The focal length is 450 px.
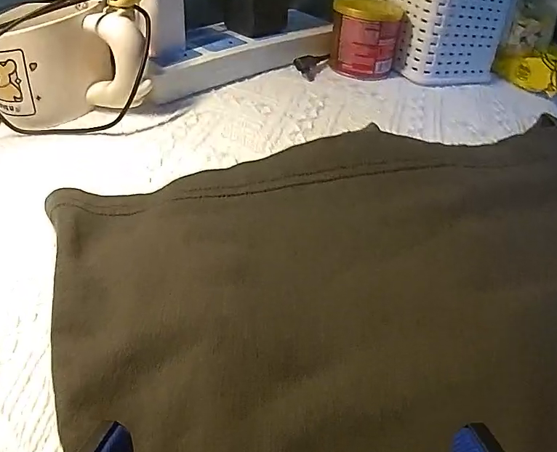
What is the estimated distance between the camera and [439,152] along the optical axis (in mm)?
264

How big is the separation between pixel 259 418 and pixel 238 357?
0.03 metres

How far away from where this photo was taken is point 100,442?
0.297ft

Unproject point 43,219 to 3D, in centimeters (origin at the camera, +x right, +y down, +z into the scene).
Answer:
(-12.6, -0.8, 21.7)

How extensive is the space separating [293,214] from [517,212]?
0.13 m

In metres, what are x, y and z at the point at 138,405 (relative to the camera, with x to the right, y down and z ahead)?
(-0.048, 0.059, 0.137)

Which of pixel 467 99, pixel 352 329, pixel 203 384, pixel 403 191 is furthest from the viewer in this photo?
pixel 467 99

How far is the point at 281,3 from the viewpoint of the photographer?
331 millimetres

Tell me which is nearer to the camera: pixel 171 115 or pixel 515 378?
pixel 515 378

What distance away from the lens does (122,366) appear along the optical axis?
0.14 metres

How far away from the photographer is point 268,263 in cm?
18.9

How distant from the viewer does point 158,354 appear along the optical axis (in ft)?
0.49

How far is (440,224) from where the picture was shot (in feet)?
0.71

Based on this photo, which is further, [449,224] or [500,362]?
[449,224]

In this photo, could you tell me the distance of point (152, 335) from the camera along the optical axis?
0.504 ft

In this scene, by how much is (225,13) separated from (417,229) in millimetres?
252

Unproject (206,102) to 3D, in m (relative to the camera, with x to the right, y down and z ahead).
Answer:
(-0.051, -0.090, 0.310)

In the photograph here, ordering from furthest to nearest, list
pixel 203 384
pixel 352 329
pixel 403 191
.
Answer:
pixel 403 191, pixel 352 329, pixel 203 384

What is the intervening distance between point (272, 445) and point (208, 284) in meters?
0.07

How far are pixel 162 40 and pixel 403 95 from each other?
188mm

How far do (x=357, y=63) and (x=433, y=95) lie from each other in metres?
0.07

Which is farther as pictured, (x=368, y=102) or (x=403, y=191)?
(x=368, y=102)

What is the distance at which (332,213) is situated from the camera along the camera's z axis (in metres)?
0.22
